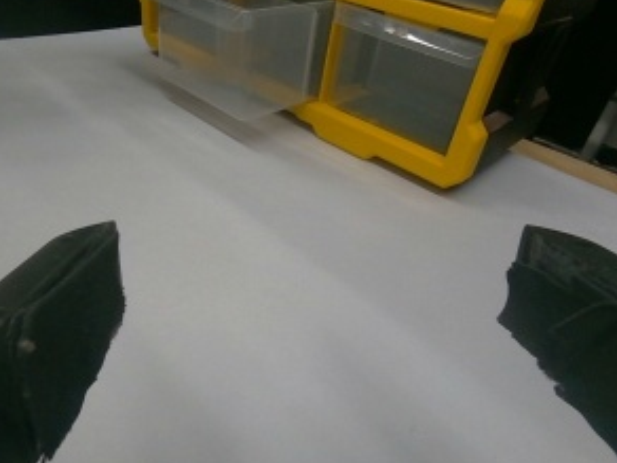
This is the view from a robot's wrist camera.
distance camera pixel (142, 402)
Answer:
about 17.6 cm
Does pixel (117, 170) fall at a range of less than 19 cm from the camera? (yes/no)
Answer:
no
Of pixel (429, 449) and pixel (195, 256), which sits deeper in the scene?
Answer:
pixel (195, 256)
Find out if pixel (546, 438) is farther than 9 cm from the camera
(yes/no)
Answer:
yes
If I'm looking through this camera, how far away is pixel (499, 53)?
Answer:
about 28.3 cm
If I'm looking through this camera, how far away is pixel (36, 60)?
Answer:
about 44.9 cm
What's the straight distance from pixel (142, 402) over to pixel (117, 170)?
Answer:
about 18.3 cm
